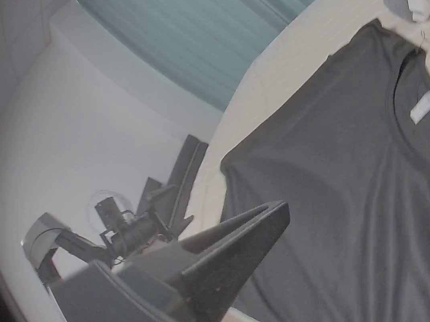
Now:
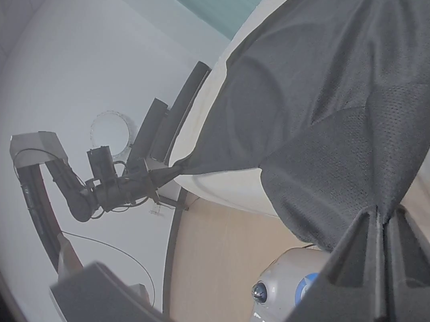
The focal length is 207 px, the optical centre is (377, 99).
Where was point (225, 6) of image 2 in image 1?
[209, 77]
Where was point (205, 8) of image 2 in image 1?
[189, 80]
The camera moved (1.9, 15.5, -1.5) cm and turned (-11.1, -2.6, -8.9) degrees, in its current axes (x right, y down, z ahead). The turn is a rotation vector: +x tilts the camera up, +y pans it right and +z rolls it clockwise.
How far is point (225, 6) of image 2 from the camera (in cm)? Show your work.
Match in image 1: (209, 77)
Lens distortion: too large to triangulate
Estimated depth: about 182.9 cm
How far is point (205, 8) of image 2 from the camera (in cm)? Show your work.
Match in image 1: (189, 80)
Lens distortion: too large to triangulate
Estimated depth: about 181.6 cm
